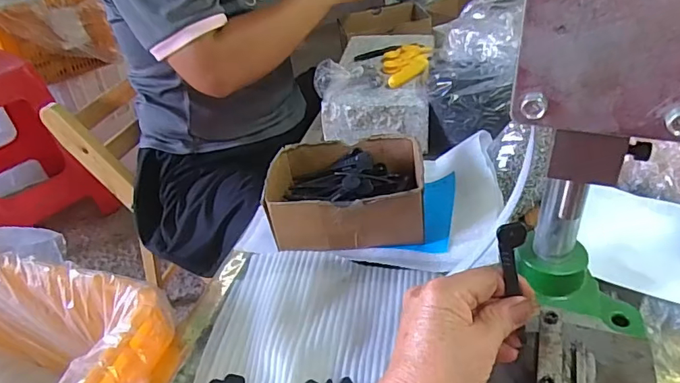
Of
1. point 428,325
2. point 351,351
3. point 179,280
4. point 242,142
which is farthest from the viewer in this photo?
point 179,280

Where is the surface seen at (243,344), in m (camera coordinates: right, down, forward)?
(-0.085, 0.135, 0.432)

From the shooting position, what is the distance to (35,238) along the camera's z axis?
2.245 feet

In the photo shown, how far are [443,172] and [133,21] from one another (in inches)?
17.45

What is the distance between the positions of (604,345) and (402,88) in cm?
39.9

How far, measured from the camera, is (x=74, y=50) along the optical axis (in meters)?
1.362

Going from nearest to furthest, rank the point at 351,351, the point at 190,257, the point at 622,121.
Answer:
the point at 622,121 → the point at 351,351 → the point at 190,257

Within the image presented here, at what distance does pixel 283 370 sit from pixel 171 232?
451mm

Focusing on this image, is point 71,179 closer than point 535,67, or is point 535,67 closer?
point 535,67

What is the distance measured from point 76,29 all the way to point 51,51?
0.297 feet

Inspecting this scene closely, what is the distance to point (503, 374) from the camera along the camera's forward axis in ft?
1.107

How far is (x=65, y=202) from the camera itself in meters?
1.330

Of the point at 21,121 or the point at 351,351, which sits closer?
the point at 351,351

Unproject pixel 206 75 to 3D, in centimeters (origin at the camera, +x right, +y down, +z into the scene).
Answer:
(-17.2, -15.0, 63.5)

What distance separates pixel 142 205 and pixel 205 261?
7.28 inches

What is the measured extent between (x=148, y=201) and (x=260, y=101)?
256 mm

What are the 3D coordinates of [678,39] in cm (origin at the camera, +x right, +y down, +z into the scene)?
(12.5, -5.6, 17.9)

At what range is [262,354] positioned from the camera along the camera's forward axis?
16.53 inches

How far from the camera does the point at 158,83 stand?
0.780 metres

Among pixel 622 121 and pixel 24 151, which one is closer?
pixel 622 121

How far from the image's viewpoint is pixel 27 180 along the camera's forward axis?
142.0 cm

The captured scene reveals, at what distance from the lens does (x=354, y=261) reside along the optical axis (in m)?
0.490

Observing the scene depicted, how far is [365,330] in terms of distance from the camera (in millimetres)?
433
